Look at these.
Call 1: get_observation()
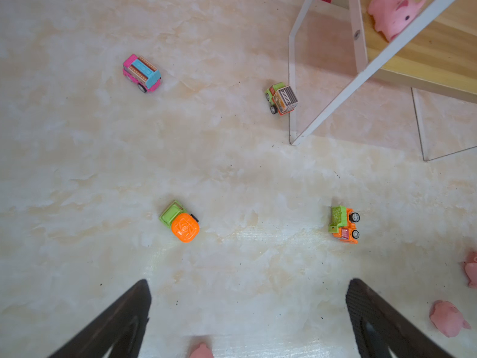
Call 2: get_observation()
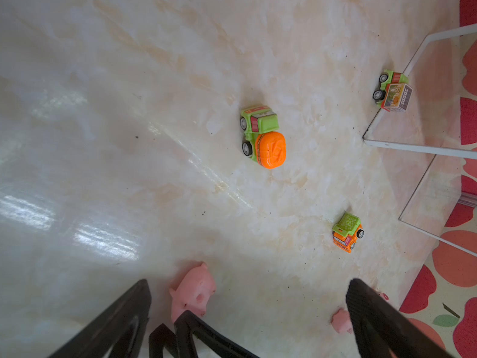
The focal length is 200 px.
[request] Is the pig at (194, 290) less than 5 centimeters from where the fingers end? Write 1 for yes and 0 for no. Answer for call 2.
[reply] 0
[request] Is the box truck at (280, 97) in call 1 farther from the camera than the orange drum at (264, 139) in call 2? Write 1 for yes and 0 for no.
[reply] 1
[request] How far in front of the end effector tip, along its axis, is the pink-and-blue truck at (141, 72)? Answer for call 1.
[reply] 22.6 centimeters
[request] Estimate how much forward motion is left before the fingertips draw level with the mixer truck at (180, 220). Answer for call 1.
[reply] 12.0 centimeters
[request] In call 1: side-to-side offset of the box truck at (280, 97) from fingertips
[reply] 5.0 centimeters right
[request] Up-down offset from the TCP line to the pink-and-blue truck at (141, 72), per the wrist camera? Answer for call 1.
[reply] 7.6 centimeters up
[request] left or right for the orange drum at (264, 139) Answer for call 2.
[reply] right
